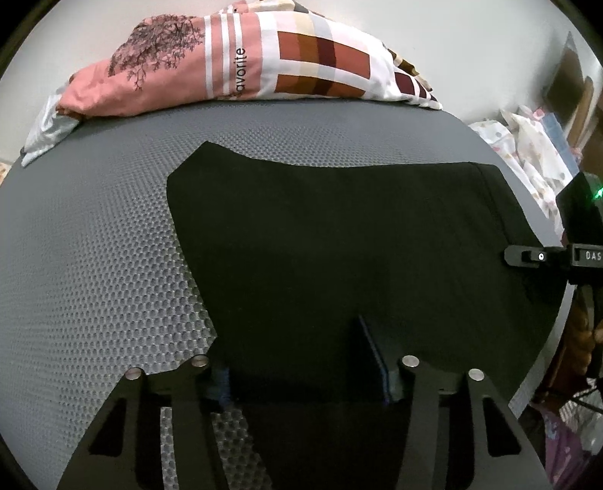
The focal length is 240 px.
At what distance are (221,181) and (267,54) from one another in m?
0.222

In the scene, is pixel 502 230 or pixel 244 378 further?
pixel 502 230

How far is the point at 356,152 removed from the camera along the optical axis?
0.832 ft

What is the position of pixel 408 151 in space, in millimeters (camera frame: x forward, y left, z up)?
(286, -149, 132)

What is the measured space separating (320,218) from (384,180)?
8.2 centimetres

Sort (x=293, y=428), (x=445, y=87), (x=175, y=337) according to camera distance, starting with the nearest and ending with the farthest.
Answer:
(x=293, y=428) < (x=175, y=337) < (x=445, y=87)

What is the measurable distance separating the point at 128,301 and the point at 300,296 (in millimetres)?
114

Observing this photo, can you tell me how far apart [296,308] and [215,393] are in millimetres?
66

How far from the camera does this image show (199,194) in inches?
6.38

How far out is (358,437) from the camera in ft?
0.274

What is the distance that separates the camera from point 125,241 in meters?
0.143

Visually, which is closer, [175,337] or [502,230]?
[175,337]

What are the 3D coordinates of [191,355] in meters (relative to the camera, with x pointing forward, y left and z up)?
(0.112, 0.062, -0.062)

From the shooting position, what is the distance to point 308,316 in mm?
123

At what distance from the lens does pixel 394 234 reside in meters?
0.168

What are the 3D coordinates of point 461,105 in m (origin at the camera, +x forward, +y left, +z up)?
(0.629, -0.611, 0.541)

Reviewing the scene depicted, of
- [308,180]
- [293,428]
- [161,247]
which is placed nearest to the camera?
[293,428]

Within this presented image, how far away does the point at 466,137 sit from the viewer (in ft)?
1.388

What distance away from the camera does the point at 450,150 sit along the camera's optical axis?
334mm

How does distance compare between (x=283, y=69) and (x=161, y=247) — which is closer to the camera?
(x=161, y=247)

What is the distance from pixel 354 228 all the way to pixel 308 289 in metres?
0.060

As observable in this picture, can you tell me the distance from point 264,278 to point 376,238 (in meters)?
0.085

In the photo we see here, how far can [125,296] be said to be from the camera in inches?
4.77
